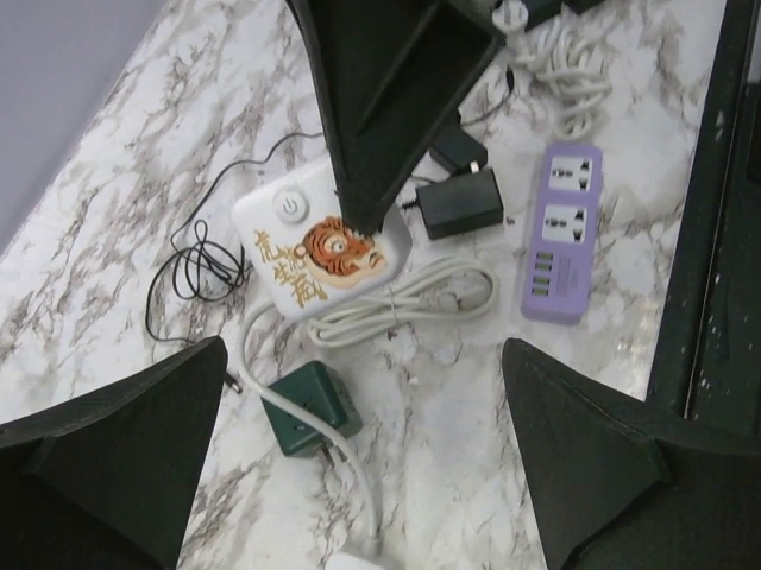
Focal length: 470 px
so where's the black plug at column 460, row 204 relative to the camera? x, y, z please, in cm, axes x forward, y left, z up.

(41.7, -6.8, 7.7)

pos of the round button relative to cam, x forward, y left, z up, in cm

(17.9, 3.6, 3.2)

